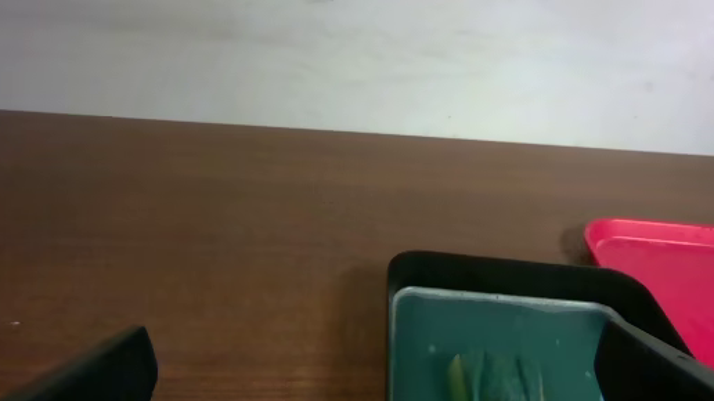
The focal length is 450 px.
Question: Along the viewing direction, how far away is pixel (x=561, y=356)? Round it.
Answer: approximately 12 inches

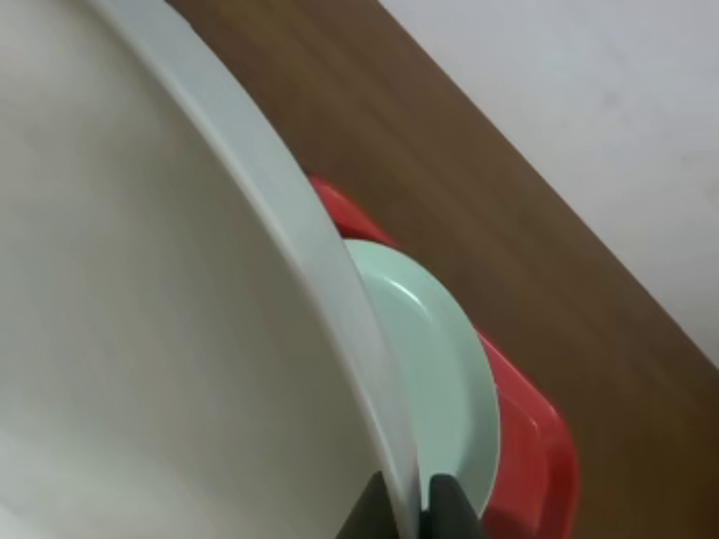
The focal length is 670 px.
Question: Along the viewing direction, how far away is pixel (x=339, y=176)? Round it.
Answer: approximately 18 inches

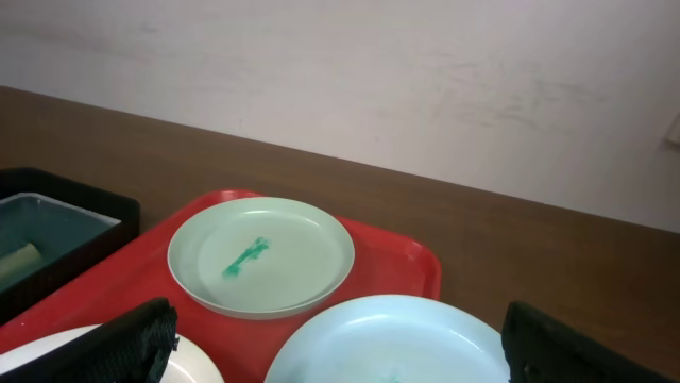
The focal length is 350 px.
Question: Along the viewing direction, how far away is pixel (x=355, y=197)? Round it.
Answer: approximately 21 inches

